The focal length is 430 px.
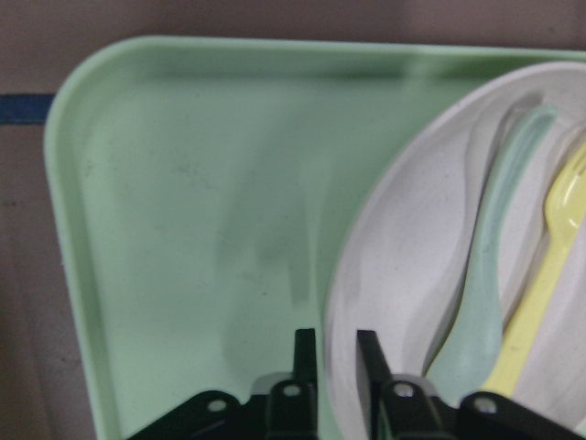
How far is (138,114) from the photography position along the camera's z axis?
0.154 metres

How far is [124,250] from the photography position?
163 mm

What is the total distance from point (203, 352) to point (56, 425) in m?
0.063

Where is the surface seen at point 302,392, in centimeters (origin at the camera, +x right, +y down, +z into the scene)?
(0.0, 4.3, 10.7)

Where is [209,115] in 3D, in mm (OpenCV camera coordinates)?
(-35, -39, 162)

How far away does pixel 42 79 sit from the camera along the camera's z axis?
141 mm

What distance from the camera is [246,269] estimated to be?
0.602 ft

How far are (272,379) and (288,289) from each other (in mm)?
77

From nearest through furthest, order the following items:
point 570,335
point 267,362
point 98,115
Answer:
point 98,115 → point 267,362 → point 570,335

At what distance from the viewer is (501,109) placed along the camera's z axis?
0.187m

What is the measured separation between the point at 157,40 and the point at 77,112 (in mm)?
36

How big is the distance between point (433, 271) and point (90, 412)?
0.533 feet

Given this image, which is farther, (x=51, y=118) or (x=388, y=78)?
(x=388, y=78)

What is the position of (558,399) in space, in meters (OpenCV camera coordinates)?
(0.149, 0.104, 0.247)

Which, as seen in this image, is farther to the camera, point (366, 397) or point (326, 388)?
point (326, 388)

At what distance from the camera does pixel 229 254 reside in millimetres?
179

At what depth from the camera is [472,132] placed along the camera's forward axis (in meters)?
0.191

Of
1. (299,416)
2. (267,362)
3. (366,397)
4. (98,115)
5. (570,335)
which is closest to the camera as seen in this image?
(299,416)

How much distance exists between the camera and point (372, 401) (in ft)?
0.384

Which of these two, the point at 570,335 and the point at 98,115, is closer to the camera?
the point at 98,115

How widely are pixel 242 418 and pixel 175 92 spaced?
113 millimetres

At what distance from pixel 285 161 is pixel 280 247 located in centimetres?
3.7

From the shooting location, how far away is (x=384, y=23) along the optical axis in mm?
183
